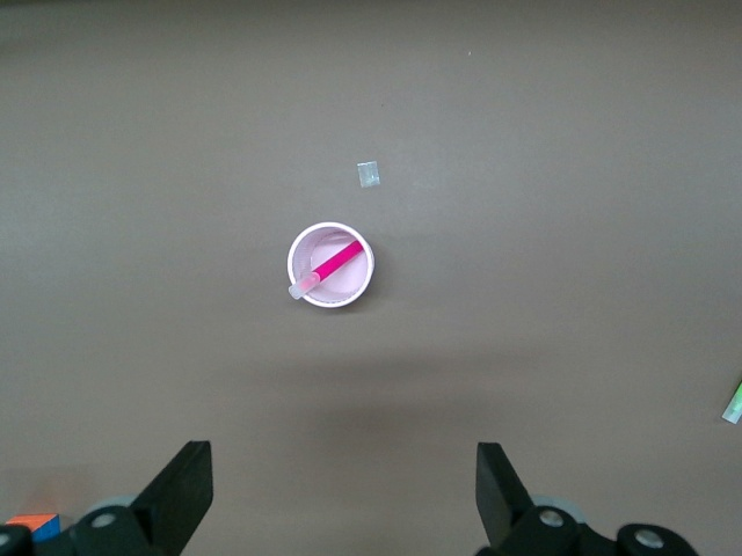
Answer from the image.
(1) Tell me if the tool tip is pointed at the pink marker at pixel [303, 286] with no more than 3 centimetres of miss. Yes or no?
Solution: No.
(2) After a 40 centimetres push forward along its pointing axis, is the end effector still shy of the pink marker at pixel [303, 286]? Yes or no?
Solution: No.
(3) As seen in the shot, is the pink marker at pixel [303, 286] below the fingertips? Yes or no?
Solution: No.
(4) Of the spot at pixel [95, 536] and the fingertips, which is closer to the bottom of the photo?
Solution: The spot at pixel [95, 536].
